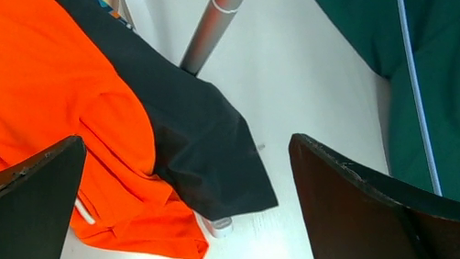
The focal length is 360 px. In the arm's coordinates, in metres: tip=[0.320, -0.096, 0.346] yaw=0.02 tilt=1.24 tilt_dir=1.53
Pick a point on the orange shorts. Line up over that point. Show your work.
Orange shorts: at (4, 61)
Where the gripper would land: (150, 195)
Error right in the image ≈ -0.133 m
Error up in the image ≈ 0.099 m
Image right, in the arm's axes = (cos(yaw), sin(yaw)) = (cos(0.02), sin(0.02)) = (1.000, 0.020)
Image up, in the arm's axes = (-sin(yaw), cos(yaw)) = (-0.020, 1.000)
Move = error right × image right + error up × image up = -0.133 × (1.000, 0.020) + 0.099 × (-0.020, 1.000) = (-0.135, 0.096) m
Goal = tip + move = (0.320, -0.096) + (-0.135, 0.096) = (0.185, 0.000) m
Distance to move = √((-0.135)² + 0.096²) = 0.166 m
Lined up before moving (within 0.02 m)? 0.166 ≥ 0.02, so no
